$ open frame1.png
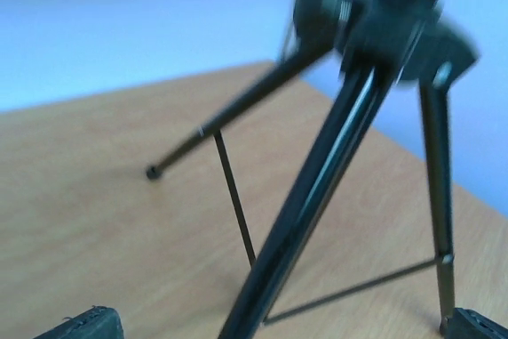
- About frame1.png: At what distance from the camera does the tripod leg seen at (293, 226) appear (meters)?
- Around 0.138 m.
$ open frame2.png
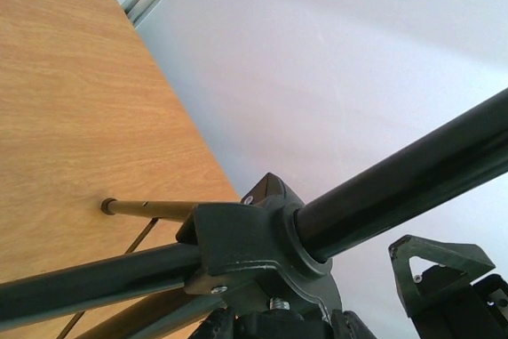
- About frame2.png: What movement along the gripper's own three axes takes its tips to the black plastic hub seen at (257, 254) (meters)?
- Left by 0.007 m; up by 0.018 m; forward by 0.009 m.
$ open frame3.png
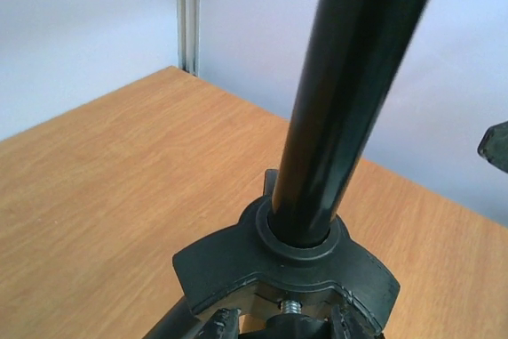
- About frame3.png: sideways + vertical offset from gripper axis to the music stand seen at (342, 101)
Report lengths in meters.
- Right by 0.011 m; up by 0.060 m.
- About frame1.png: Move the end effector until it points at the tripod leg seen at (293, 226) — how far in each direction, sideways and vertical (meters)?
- Right by 0.003 m; up by 0.004 m.
